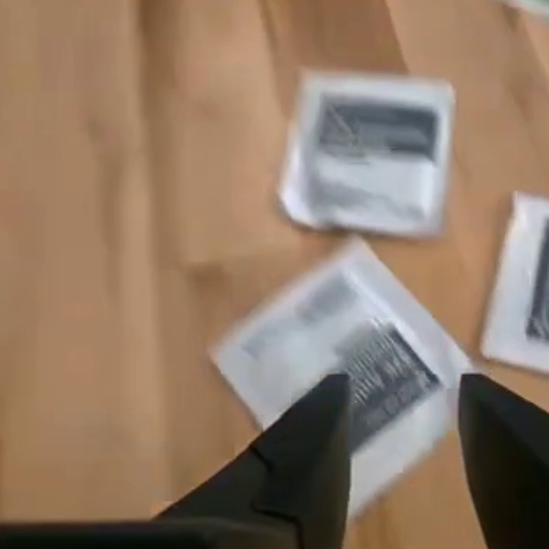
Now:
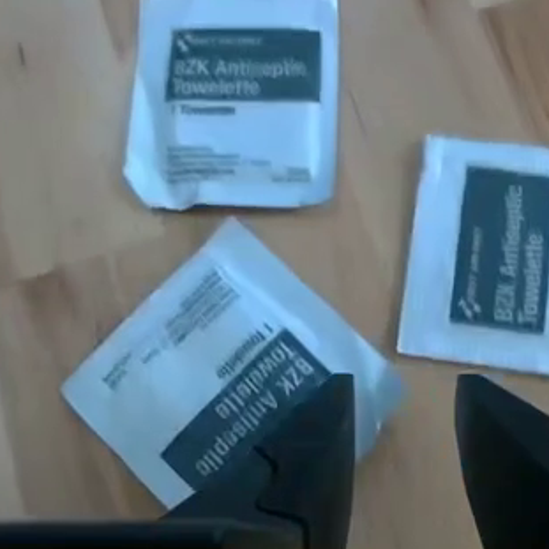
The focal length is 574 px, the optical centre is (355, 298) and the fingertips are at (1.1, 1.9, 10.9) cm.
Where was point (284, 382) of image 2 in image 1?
[389, 367]
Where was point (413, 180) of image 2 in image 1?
[503, 226]
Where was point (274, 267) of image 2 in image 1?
[388, 278]
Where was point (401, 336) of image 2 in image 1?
[485, 342]
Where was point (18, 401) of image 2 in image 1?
[174, 359]
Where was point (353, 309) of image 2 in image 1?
[448, 317]
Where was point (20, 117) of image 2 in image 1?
[203, 149]
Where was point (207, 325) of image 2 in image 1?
[330, 316]
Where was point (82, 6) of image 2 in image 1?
[259, 76]
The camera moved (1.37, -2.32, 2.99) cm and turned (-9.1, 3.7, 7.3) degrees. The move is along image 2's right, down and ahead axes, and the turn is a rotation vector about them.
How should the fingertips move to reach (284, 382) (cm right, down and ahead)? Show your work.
Same point in image 1: (389, 367)
Lens distortion: small
Without the rotation = (389, 367) rotated by (9.1, -3.7, -7.3) degrees = (354, 273)
Shift in y = 273 − 382 = -109 px
Pixels from centre = 273 − 298 = -25 px
Depth = (focal length × move down − pixels from centre × move ahead) / shift = (574 × (-2.32) − (-25) × 2.99) / (-109) = (-1331.68 − (-74.75)) / (-109) = -1256.93 / (-109) = 11.5 cm
Right of the camera = (x − centre x) × depth / focal length = (284 − 355) × 11.5 / 574 = -1.4 cm
Down from the camera = (y − centre y) × depth / focal length = (382 − 298) × 11.5 / 574 = 1.7 cm
Offset = (right, down, depth) − fingertips = (-1.4, 1.7, 11.5) − (1.1, 1.9, 10.9) = (-2.5, -0.2, 0.6) cm
Between the fingers? maybe
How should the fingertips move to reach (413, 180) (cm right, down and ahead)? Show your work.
Same point in image 1: (503, 226)
Lens distortion: small
Without the rotation = (503, 226) rotated by (9.1, -3.7, -7.3) degrees = (452, 116)
Shift in y = 116 − 180 = -64 px
Pixels from centre = 116 − 298 = -182 px
Depth = (focal length × move down − pixels from centre × move ahead) / shift = (574 × (-2.32) − (-182) × 2.99) / (-64) = (-1331.68 − (-544.18)) / (-64) = -787.5 / (-64) = 12.3 cm
Right of the camera = (x − centre x) × depth / focal length = (413 − 355) × 12.3 / 574 = 1.2 cm
Down from the camera = (y − centre y) × depth / focal length = (180 − 298) × 12.3 / 574 = -2.5 cm
Offset = (right, down, depth) − fingertips = (1.2, -2.5, 12.3) − (1.1, 1.9, 10.9) = (0.1, -4.4, 1.4) cm
Between the fingers? no
